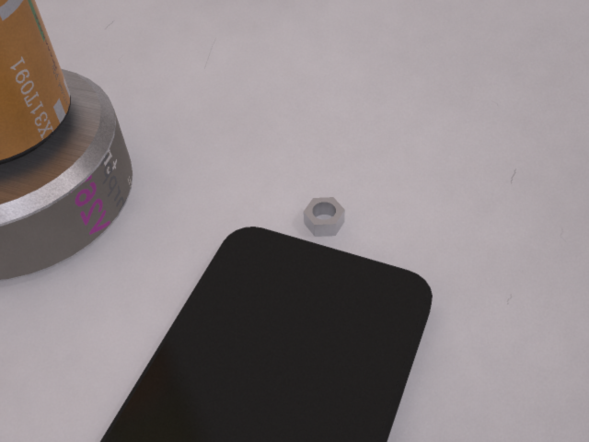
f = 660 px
Along the camera's viewing axis, the nut near (320,209) is 9.5 in out.
Along the camera's viewing axis, the surface at (322,284) is 8.4 in out.
The range from the camera to the surface at (384,306) is 8.1 in.
